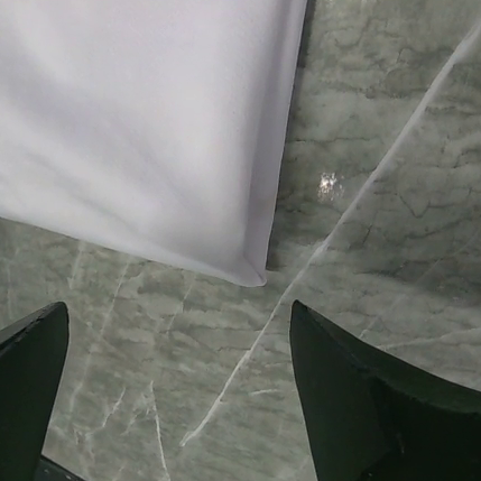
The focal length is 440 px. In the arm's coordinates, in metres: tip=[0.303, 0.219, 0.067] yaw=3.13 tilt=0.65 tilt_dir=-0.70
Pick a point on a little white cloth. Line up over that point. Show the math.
Little white cloth: pixel (114, 120)
Where the gripper would land: (219, 274)
Error right in the picture ~ -0.044 m
Error up in the picture ~ 0.055 m
Picture right, in the arm's axes = (cos(yaw), sin(yaw)) = (cos(3.13), sin(3.13)) = (-1.000, 0.012)
Picture up, in the arm's axes = (-sin(yaw), cos(yaw)) = (-0.012, -1.000)
Move = error right * picture right + error up * picture up = -0.044 * (-1.000, 0.012) + 0.055 * (-0.012, -1.000) = (0.043, -0.056) m
Target = tip + move = (0.303, 0.219) + (0.043, -0.056) = (0.346, 0.163) m
Distance to move = sqrt(0.043**2 + (-0.056)**2) = 0.071 m
Lined up already (within 0.02 m)? 0.071 >= 0.02, so no
